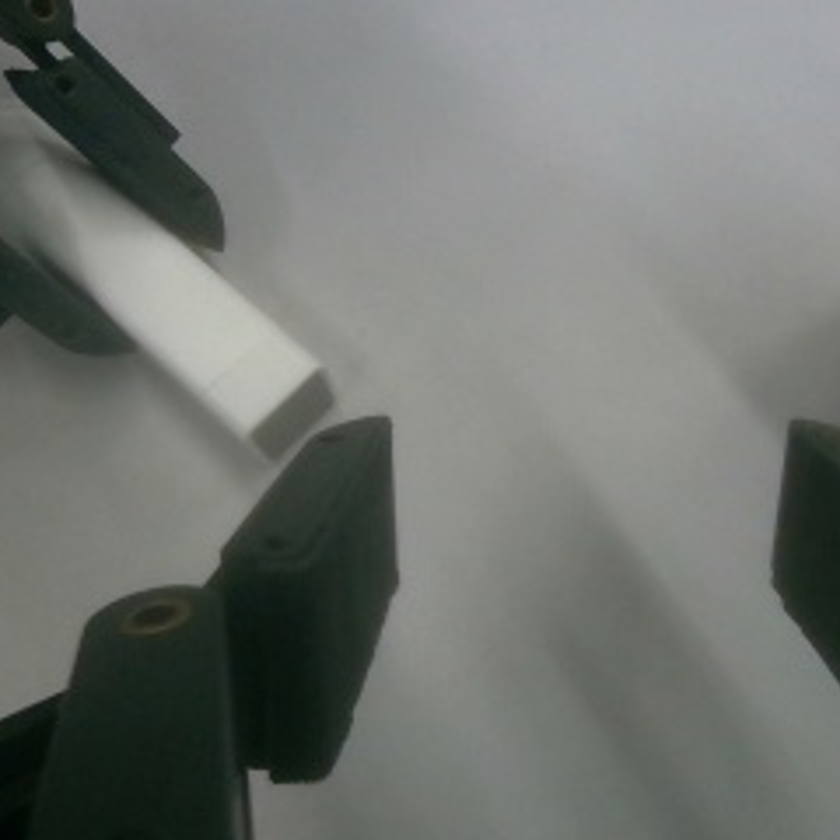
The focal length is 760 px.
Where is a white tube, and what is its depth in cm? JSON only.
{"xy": [12, 173], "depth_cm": 14.6}
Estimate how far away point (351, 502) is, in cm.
8.0
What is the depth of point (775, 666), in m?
0.141
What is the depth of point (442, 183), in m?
0.179
